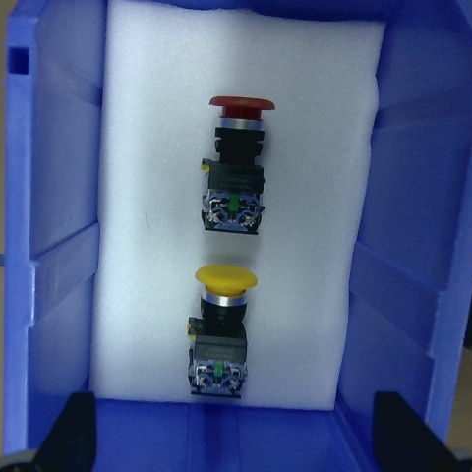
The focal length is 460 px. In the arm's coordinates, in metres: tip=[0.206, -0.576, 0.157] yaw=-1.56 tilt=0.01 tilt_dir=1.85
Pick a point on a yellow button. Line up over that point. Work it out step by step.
Yellow button: at (225, 280)
Spot straight below the gripper: (225, 307)
Error right in the picture ≈ 0.000 m
Error up in the picture ≈ 0.018 m
Picture right, in the arm's axes = (cos(yaw), sin(yaw)) = (cos(-1.56), sin(-1.56)) = (0.011, -1.000)
Picture up, in the arm's axes = (-sin(yaw), cos(yaw)) = (1.000, 0.011)
Move = error right × picture right + error up × picture up = 0.000 × (0.011, -1.000) + 0.018 × (1.000, 0.011) = (0.018, 0.000) m
Goal = tip + move = (0.206, -0.576) + (0.018, 0.000) = (0.224, -0.576) m
Length of the move = √(0.018² + 0.000²) = 0.018 m
Lined up to begin with (within 0.02 m)? 0.018 < 0.02, so yes
